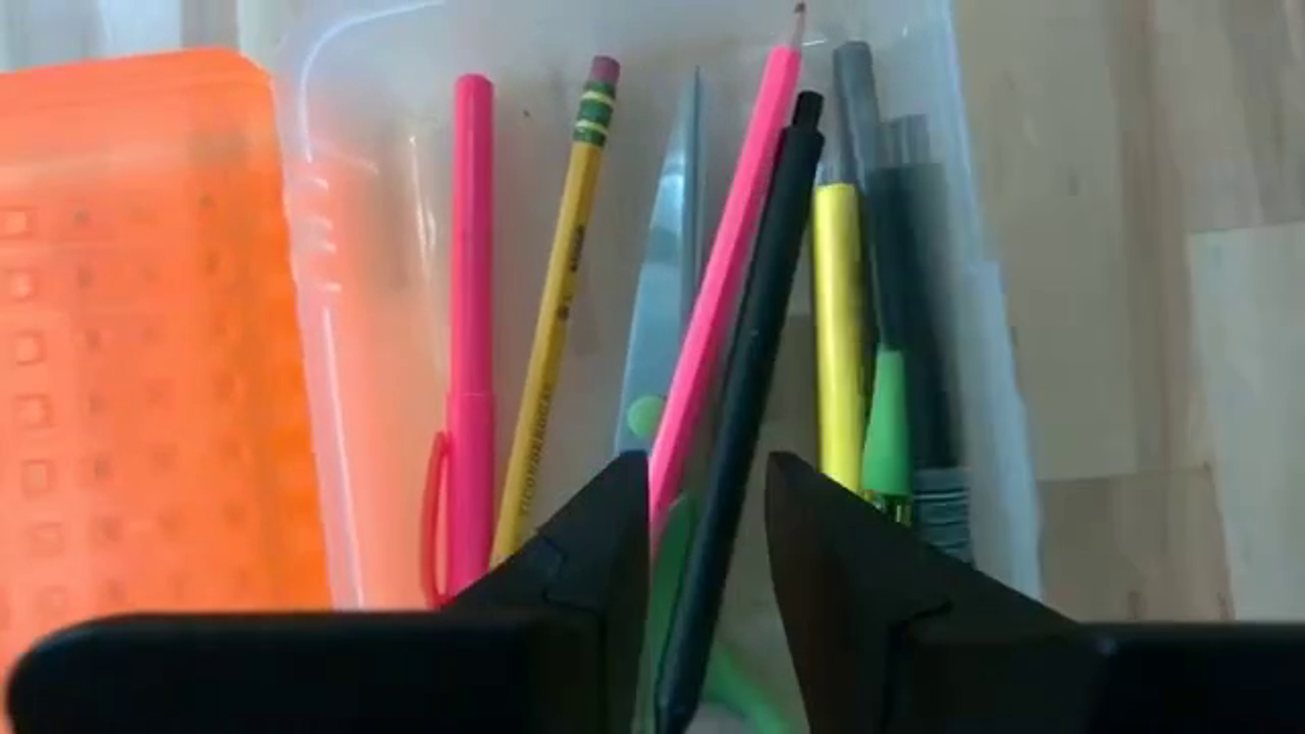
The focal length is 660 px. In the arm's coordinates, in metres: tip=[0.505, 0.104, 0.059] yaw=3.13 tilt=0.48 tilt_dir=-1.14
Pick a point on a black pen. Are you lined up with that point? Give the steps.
Black pen: pixel (739, 388)
Spot straight below the gripper: (737, 474)
Offset right in the image ≈ 0.001 m
Offset up in the image ≈ 0.018 m
Image right, in the arm's axes = (cos(yaw), sin(yaw)) = (cos(3.13), sin(3.13)) = (-1.000, 0.012)
Image up, in the arm's axes = (-sin(yaw), cos(yaw)) = (-0.012, -1.000)
Move = offset right × image right + offset up × image up = 0.001 × (-1.000, 0.012) + 0.018 × (-0.012, -1.000) = (-0.001, -0.018) m
Goal = tip + move = (0.505, 0.104) + (-0.001, -0.018) = (0.504, 0.086) m
Length of the move = √((-0.001)² + (-0.018)²) = 0.018 m
Lined up (within 0.02 m)? 0.018 < 0.02, so yes
